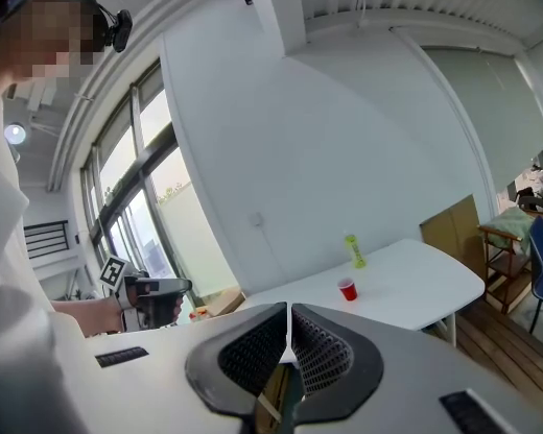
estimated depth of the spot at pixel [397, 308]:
34 centimetres.
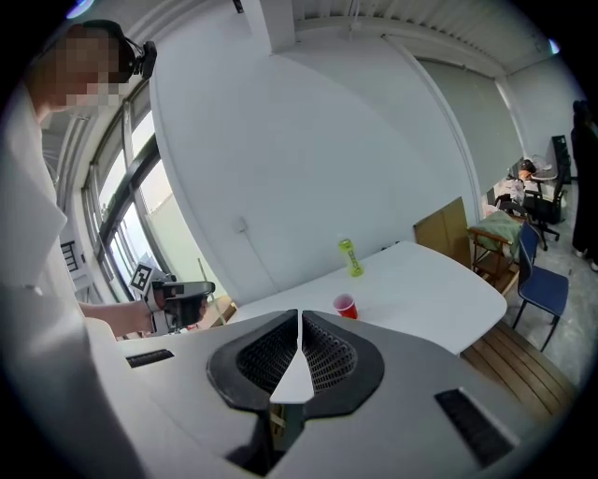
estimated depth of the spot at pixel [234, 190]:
79 centimetres.
